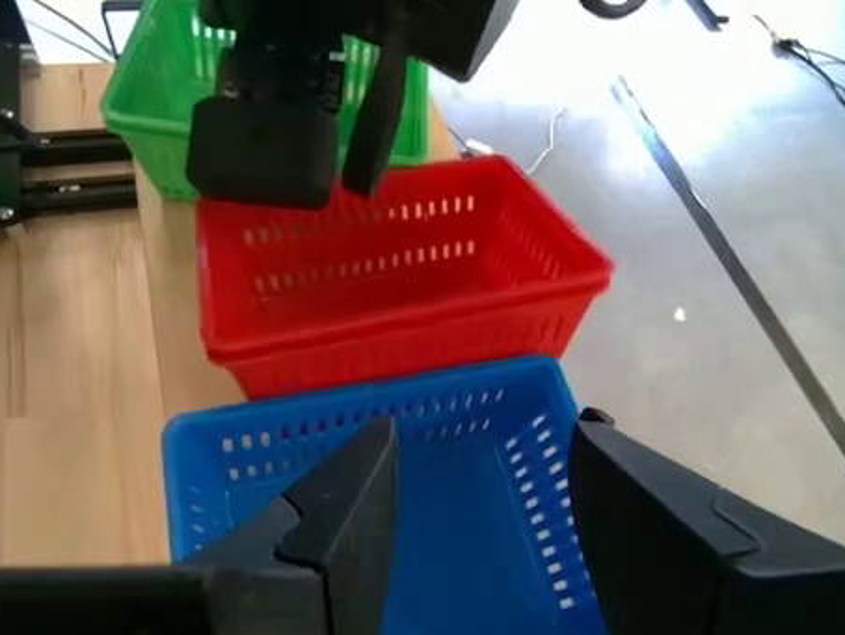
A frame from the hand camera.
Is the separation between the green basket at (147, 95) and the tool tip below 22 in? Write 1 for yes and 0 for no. 1
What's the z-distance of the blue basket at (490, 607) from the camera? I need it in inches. Its depth is about 10.0 in.
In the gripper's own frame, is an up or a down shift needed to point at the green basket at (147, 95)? It's up.
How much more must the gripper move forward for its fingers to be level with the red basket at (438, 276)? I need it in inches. Close to 10.6 in.
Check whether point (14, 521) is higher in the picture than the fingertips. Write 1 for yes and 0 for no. 0.
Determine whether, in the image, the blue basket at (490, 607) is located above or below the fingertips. The blue basket at (490, 607) appears below the fingertips in the image.
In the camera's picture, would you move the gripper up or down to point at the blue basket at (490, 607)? Camera frame says down.
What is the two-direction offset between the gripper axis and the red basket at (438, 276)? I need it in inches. It's 0.3 in to the left and 1.6 in down in the gripper's frame.
